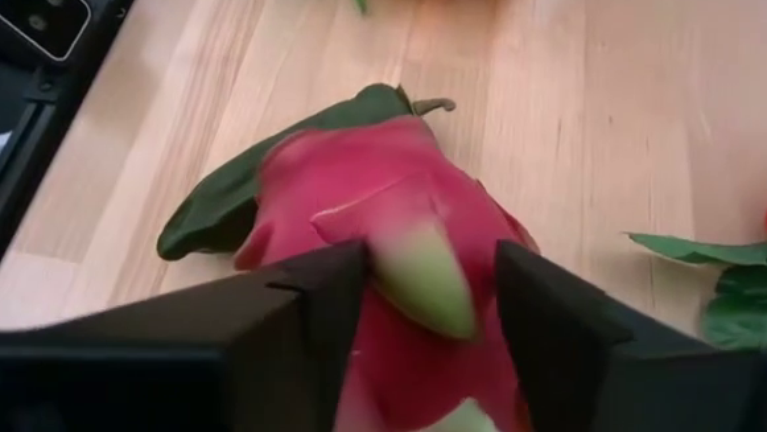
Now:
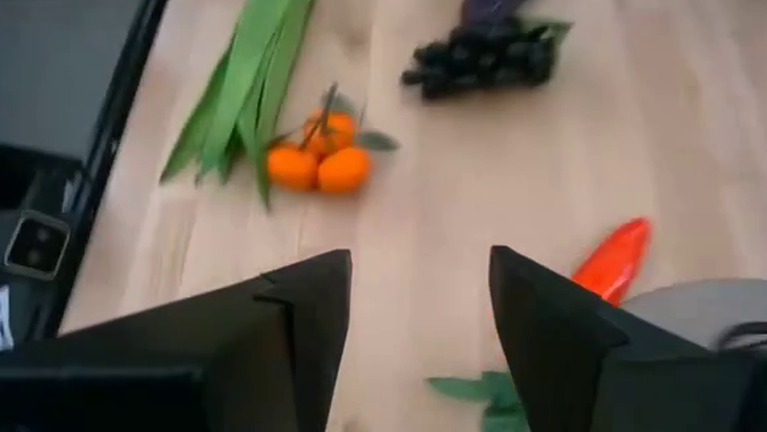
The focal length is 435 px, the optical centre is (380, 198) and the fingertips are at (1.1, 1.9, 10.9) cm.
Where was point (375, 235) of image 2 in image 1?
[522, 39]
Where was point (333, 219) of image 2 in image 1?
[457, 22]
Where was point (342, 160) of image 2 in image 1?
out of view
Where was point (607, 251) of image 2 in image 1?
out of view
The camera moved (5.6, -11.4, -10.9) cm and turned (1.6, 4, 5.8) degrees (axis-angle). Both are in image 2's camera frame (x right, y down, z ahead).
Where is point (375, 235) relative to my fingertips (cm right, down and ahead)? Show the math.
Match in image 1: (522, 39)
Lens distortion: small
Corrected for the turn = (522, 39) rotated by (-1.6, -4, -5.8) degrees = (472, 44)
Shift in y = 44 - 235 = -191 px
Pixels from centre = 44 - 198 = -154 px
Depth = (focal length * move down - pixels from centre * move ahead) / shift = (435 * (-11.4) - (-154) * (-10.9)) / (-191) = (-4959 - 1678.6) / (-191) = -6637.6 / (-191) = 34.8 cm
Right of the camera = (x - centre x) * depth / focal length = (375 - 380) * 34.8 / 435 = -0.4 cm
Down from the camera = (y - centre y) * depth / focal length = (235 - 198) * 34.8 / 435 = 3.0 cm
From the fingertips = (right, down, depth) - fingertips = (-0.4, 3.0, 34.8) - (1.1, 1.9, 10.9) = (-1.5, 1.1, 23.9) cm
Is that point where the fingertips would close? no
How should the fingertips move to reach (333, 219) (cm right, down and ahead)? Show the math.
Match in image 1: (457, 22)
Lens distortion: small
Corrected for the turn = (457, 22) rotated by (-1.6, -4, -5.8) degrees = (408, 32)
Shift in y = 32 - 219 = -187 px
Pixels from centre = 32 - 198 = -166 px
Depth = (focal length * move down - pixels from centre * move ahead) / shift = (435 * (-11.4) - (-166) * (-10.9)) / (-187) = (-4959 - 1809.4) / (-187) = -6768.4 / (-187) = 36.2 cm
Right of the camera = (x - centre x) * depth / focal length = (333 - 380) * 36.2 / 435 = -3.9 cm
Down from the camera = (y - centre y) * depth / focal length = (219 - 198) * 36.2 / 435 = 1.7 cm
From the fingertips = (right, down, depth) - fingertips = (-3.9, 1.7, 36.2) - (1.1, 1.9, 10.9) = (-5.0, -0.2, 25.3) cm
Is that point where the fingertips would close? no
